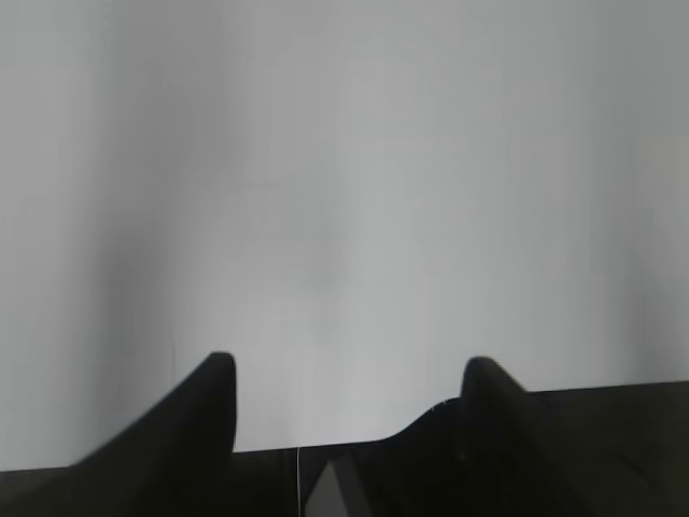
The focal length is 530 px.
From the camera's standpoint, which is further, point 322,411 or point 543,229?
point 543,229

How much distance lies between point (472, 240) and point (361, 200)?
86 millimetres

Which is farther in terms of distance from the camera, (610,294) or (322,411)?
(610,294)

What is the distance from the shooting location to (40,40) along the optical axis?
36.8cm

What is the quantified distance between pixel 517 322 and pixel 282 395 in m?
0.174

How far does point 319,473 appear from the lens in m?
0.354

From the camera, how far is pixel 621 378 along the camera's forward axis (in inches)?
15.17

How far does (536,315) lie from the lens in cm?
38.5

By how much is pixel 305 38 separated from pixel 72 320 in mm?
253

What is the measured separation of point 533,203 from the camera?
0.395 meters

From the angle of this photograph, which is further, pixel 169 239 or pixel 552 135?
pixel 552 135

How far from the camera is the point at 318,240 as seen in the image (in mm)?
374

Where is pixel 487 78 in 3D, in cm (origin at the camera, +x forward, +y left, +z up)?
(40.3, -10.8, 12.3)

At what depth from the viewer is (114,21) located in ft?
1.231

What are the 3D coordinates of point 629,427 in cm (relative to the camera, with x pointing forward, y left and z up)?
(38.3, -20.4, -13.3)

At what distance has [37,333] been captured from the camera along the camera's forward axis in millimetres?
346

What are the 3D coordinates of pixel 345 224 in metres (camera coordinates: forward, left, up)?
(0.378, 0.000, 0.012)

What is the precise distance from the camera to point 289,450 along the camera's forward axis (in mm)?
353

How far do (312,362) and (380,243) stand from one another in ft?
0.313

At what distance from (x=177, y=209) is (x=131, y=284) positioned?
2.31 inches

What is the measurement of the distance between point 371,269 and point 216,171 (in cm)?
12.9
